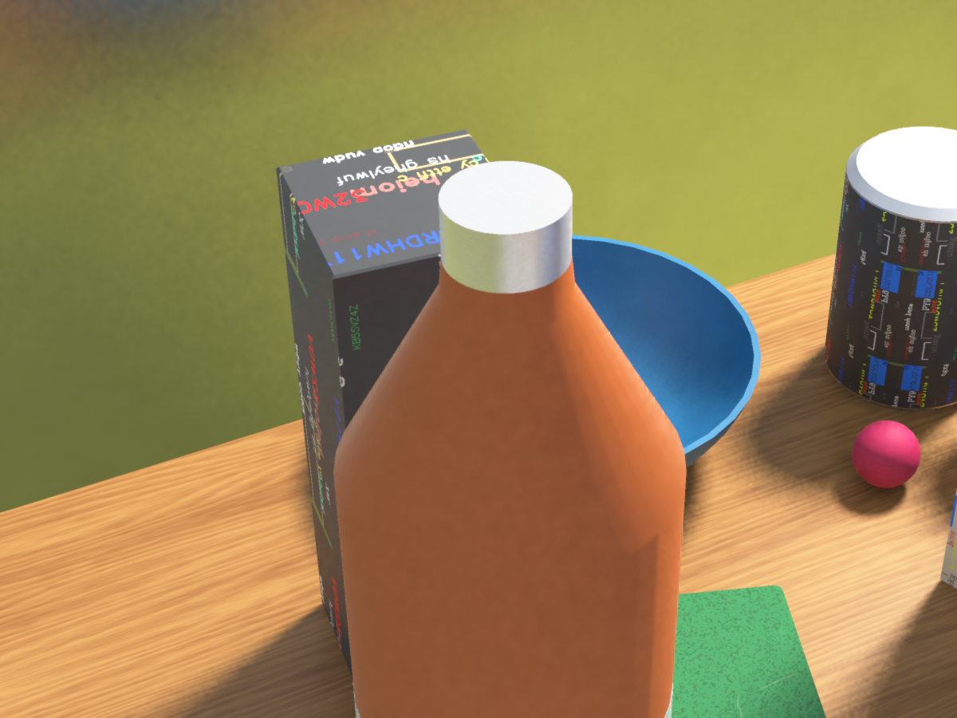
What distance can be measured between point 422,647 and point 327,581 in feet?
0.908

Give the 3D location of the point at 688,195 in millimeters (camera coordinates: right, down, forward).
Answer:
(133, -103, 1156)

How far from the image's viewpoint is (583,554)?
1.390 ft

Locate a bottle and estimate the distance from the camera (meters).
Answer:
[510,487], 0.418 meters

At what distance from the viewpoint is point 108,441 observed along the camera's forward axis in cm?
106.3

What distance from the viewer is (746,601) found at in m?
0.689

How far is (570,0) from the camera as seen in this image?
1.032m

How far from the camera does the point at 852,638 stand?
0.721 meters

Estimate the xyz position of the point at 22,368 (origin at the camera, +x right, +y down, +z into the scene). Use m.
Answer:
(-0.252, 0.005, 1.009)

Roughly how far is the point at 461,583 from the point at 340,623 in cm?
29.3

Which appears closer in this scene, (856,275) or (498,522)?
(498,522)

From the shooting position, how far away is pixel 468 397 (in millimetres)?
416

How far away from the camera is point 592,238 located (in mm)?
857

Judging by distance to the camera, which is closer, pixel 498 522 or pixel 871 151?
pixel 498 522

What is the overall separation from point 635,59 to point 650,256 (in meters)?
0.263

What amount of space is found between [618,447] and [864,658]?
324 millimetres

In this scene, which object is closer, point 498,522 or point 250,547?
point 498,522

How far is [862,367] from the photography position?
32.42 inches
